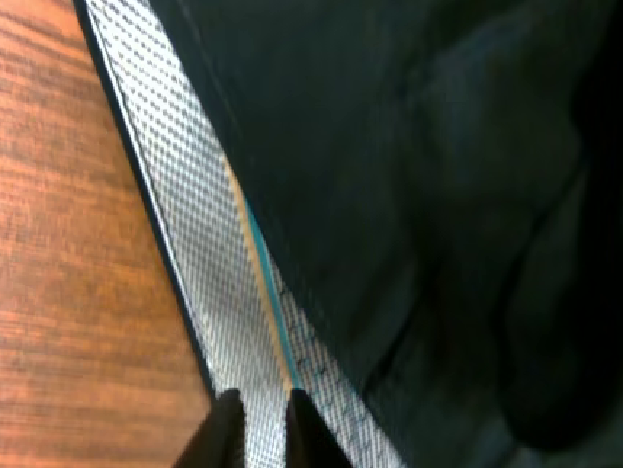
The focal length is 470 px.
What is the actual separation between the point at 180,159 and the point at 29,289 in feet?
0.137

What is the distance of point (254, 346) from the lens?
11.9cm

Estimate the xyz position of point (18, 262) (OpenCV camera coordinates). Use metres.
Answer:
(-0.060, 0.006, 0.091)

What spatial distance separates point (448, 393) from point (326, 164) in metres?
0.090

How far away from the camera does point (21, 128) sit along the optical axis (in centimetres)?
8.5

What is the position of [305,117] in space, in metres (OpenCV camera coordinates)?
(-0.002, -0.027, 0.108)

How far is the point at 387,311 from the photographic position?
135mm

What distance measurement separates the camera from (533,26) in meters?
0.130

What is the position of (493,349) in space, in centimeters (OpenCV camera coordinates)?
(5.9, 3.8, 15.9)

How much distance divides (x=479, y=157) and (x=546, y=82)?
0.029 m

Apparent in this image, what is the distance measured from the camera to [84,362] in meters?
0.102

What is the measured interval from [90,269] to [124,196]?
0.017 metres

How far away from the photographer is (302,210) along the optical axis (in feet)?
0.378

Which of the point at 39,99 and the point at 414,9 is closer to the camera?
the point at 39,99

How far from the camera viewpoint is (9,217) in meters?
0.088

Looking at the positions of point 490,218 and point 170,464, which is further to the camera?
point 490,218

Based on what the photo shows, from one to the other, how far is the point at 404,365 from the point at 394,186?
0.056 metres

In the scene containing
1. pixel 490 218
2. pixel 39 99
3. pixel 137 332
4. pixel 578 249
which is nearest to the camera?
pixel 39 99

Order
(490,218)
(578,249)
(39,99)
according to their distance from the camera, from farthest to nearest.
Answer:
(578,249) → (490,218) → (39,99)

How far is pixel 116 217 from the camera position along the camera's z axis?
97 millimetres

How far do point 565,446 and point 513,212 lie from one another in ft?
0.355

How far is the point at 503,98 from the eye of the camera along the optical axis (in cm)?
13.2

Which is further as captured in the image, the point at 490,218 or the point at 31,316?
the point at 490,218
